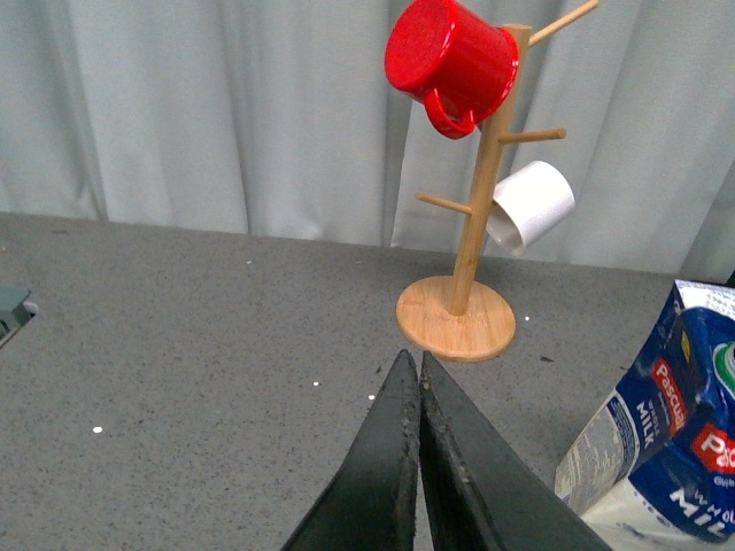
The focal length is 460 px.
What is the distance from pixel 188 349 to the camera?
45.5 cm

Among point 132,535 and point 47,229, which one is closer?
point 132,535

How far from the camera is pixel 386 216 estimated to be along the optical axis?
1.999ft

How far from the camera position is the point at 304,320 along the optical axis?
49.8 cm

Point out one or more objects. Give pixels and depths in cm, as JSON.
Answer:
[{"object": "wooden mug tree", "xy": [470, 229], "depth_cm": 43.3}, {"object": "red mug", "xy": [448, 56], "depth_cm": 29.6}, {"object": "small white cup", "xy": [528, 207], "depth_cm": 41.5}]

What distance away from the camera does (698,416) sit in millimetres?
206

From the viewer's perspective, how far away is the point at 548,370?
18.04 inches

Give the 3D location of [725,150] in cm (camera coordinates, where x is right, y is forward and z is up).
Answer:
(40.1, 50.8, 14.7)

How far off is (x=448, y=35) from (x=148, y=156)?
0.444 metres

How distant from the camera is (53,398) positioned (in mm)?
400

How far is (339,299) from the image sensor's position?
1.743 ft

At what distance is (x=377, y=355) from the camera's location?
462mm

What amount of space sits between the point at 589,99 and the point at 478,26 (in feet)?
0.793

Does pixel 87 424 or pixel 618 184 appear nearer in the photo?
pixel 87 424

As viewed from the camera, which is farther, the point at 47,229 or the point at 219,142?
the point at 47,229

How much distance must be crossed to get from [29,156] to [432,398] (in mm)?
713

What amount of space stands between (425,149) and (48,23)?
0.450m

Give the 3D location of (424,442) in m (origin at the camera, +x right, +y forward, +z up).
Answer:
(0.010, 0.081, -0.028)
